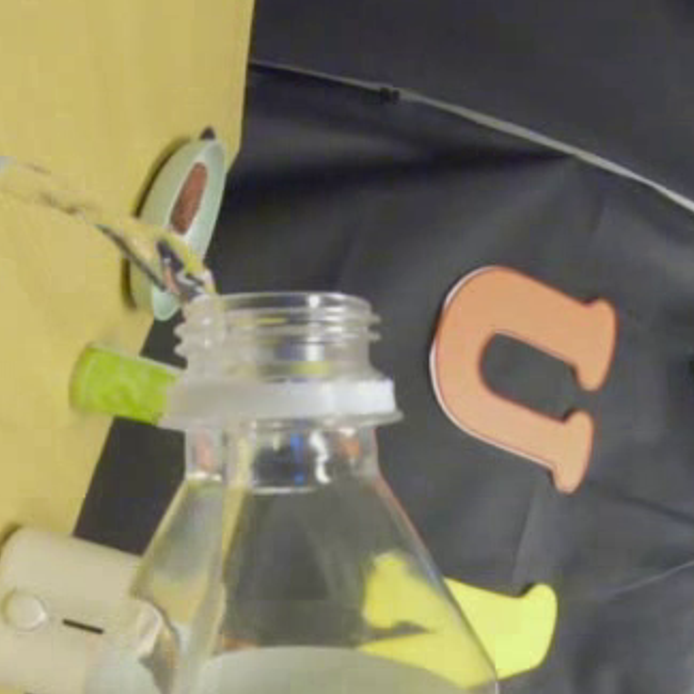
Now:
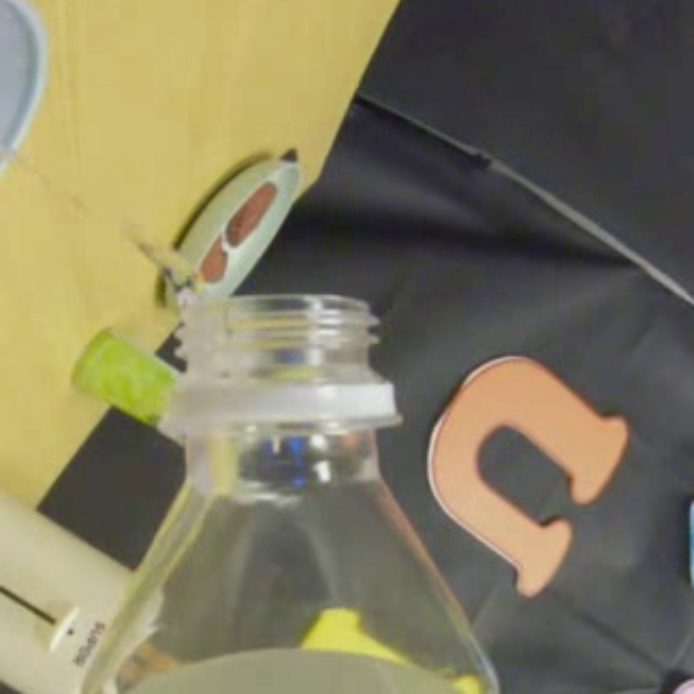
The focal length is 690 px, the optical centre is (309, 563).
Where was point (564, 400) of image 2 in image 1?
[544, 296]
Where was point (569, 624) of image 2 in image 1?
[614, 509]
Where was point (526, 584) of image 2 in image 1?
[563, 481]
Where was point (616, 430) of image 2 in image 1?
[602, 313]
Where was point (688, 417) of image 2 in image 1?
[666, 284]
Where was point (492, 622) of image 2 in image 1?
[542, 524]
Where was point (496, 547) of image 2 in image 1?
[524, 453]
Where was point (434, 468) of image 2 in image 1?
[441, 390]
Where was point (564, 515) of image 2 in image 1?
[579, 406]
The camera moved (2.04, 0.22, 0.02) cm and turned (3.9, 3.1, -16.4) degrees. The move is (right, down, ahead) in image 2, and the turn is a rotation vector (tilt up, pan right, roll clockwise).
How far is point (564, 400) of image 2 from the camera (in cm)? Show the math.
Match in image 1: (544, 296)
Lens distortion: too large to triangulate
Estimated depth ≈ 91.4 cm
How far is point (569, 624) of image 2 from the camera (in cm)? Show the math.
Match in image 1: (614, 509)
Lens distortion: too large to triangulate
Estimated depth ≈ 93.8 cm
